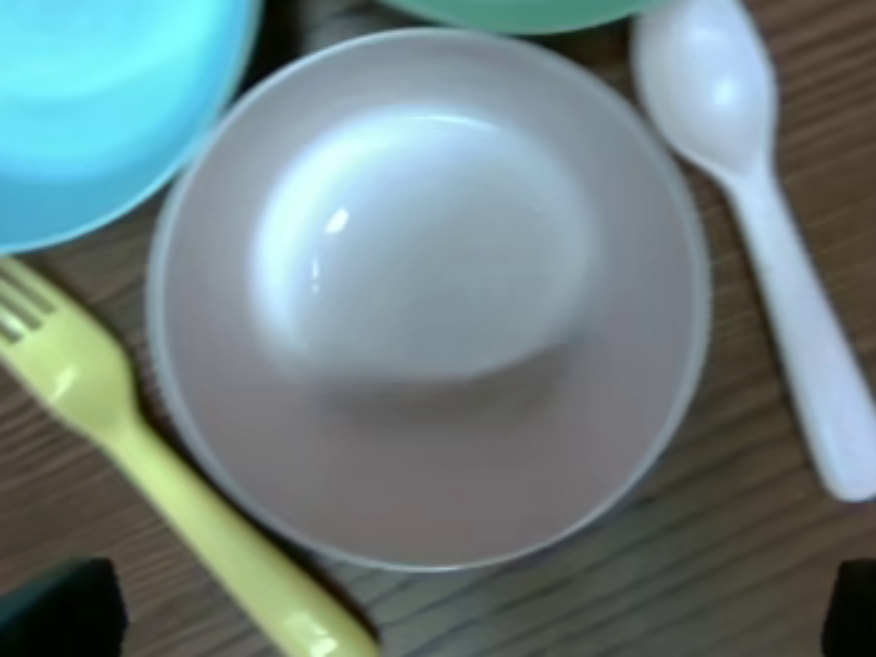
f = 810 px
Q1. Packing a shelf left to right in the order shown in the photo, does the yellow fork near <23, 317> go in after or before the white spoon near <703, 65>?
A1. Before.

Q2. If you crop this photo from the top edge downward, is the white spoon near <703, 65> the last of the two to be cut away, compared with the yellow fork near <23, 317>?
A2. No.

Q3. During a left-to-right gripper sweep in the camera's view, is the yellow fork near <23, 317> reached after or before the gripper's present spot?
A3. Before.

